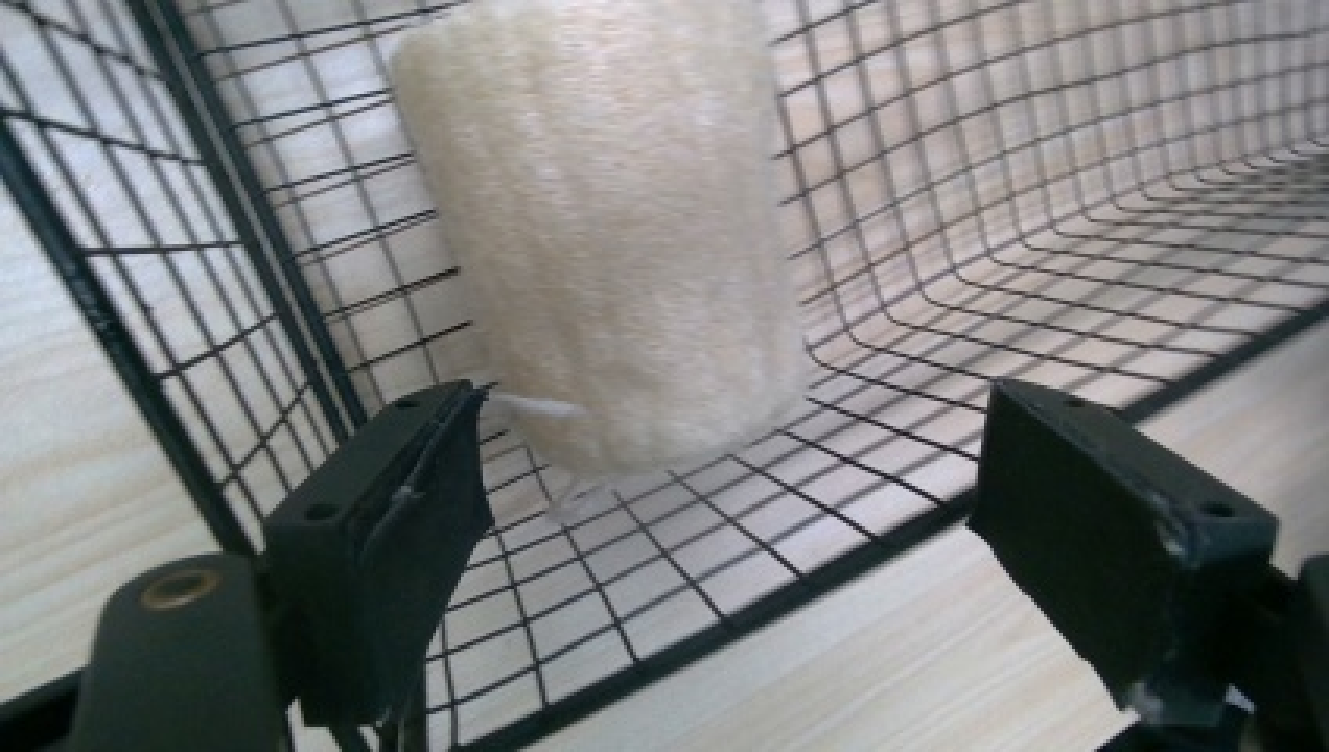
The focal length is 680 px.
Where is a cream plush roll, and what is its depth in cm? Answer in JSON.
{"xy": [587, 104], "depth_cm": 9.2}
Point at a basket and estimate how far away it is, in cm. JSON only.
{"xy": [1048, 158], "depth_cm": 20.4}
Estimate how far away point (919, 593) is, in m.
0.219
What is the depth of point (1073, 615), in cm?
7.7
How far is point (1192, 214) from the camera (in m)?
0.231
